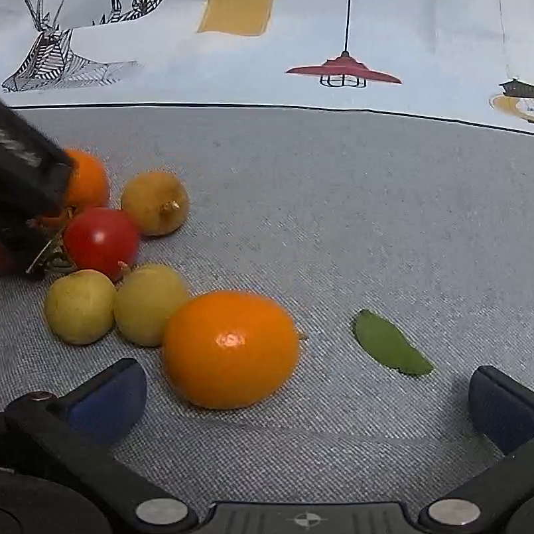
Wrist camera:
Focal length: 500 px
With only leftward moves allowed in the camera's view, which of the green leaf at [391, 343] or the red tomato at [100, 242] should be moved to close the gap between them?
[1] the green leaf
[2] the red tomato
1
After releasing the red tomato at [100, 242], which way in the camera image should the wrist move to get to the green leaf at [391, 343], right or left?
[1] right
[2] left
1
